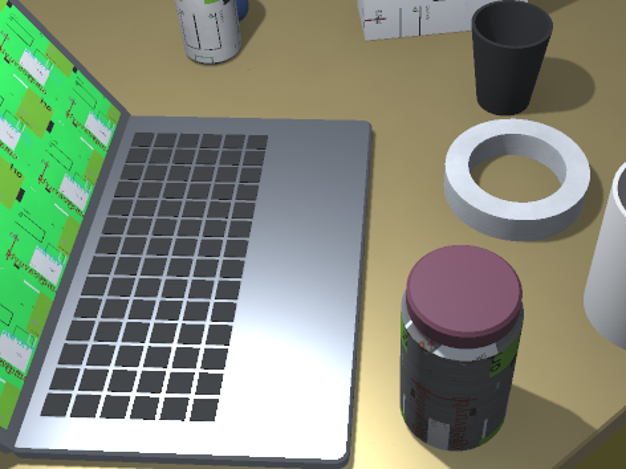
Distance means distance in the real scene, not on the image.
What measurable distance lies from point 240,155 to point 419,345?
0.969ft

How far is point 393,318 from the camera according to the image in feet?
2.060

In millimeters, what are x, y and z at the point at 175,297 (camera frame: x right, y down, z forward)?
(-96, 44, 637)

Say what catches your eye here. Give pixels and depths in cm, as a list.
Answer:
- cup (504,64): 70.8 cm
- laptop (76,249): 66.7 cm

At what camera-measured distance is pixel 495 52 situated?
27.63 inches

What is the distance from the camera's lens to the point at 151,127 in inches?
29.81

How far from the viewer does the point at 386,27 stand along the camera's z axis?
2.717 ft

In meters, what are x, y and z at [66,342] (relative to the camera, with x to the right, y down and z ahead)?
(-0.165, 0.072, 0.619)

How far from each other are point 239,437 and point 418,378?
12.5 cm

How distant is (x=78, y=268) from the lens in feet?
2.170

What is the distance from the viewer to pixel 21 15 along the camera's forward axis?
689mm

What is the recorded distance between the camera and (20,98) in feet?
2.172

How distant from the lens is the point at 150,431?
0.570 meters
